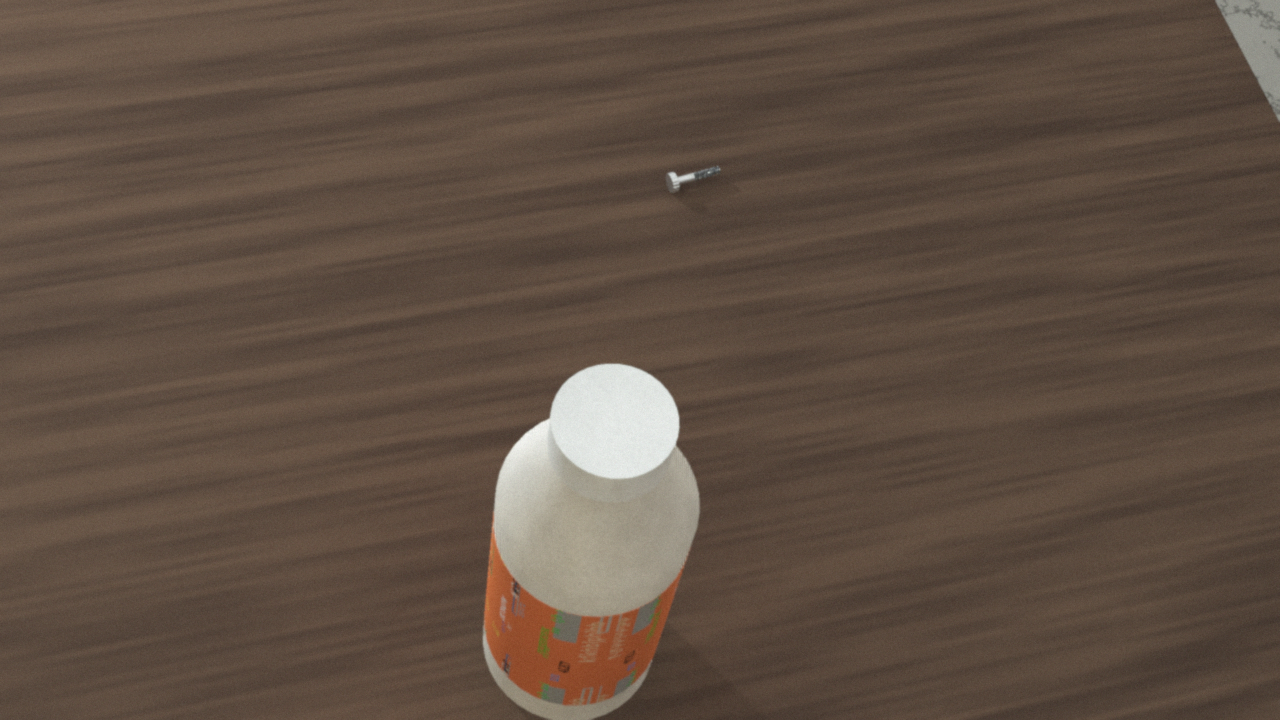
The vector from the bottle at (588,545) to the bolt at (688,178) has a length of 22.2 centimetres.
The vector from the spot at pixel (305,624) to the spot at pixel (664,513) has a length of 14.9 centimetres.
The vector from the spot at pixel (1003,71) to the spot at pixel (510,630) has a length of 31.2 centimetres.
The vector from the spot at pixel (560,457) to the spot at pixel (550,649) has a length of 8.5 centimetres.
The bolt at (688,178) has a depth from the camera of 60.8 centimetres.
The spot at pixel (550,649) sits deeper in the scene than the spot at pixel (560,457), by 6.4 centimetres.
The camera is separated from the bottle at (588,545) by 41.6 centimetres.
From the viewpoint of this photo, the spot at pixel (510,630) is 47.0 centimetres away.
